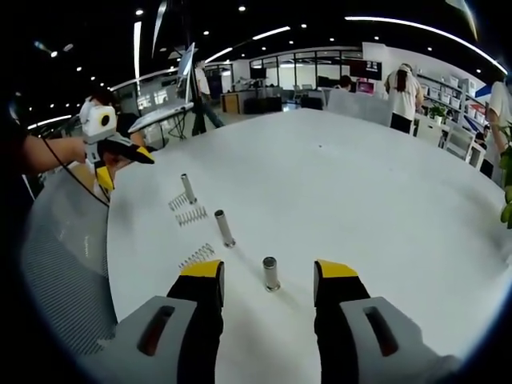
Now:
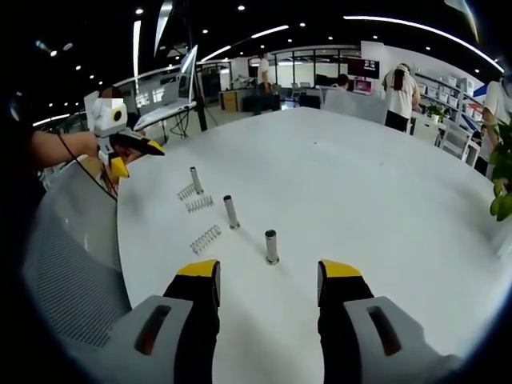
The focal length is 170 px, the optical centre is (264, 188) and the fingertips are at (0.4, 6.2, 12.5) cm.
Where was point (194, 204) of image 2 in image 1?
[185, 216]
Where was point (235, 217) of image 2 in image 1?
[229, 233]
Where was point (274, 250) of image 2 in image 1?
[275, 277]
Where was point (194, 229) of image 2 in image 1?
[184, 245]
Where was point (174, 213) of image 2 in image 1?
[164, 224]
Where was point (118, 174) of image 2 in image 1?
[104, 184]
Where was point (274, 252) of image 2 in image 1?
[275, 279]
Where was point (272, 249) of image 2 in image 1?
[272, 276]
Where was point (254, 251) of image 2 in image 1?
[251, 274]
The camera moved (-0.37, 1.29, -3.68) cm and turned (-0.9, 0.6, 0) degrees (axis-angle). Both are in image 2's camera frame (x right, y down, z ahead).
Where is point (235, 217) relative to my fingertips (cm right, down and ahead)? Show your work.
Match in image 1: (229, 233)
Lens distortion: too large to triangulate
Estimated depth ≈ 24.3 cm
Right of the camera = (x − centre x) × depth ÷ focal length = (235 − 264) × 24.3 ÷ 170 = -4.1 cm
Down from the camera = (y − centre y) × depth ÷ focal length = (217 − 188) × 24.3 ÷ 170 = 4.1 cm
From the fingertips = (right, down, depth) − fingertips = (-4.1, 4.1, 24.3) − (0.4, 6.2, 12.5) = (-4.5, -2.1, 11.8) cm
Is that point where the fingertips would close? no
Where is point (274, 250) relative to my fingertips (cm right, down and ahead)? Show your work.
Match in image 1: (275, 277)
Lens distortion: too large to triangulate
Estimated depth ≈ 18.6 cm
Right of the camera ≈ 1.2 cm
Down from the camera ≈ 7.1 cm
From the fingertips = (right, down, depth) − fingertips = (1.2, 7.1, 18.6) − (0.4, 6.2, 12.5) = (0.8, 0.9, 6.1) cm
Is that point where the fingertips would close? no
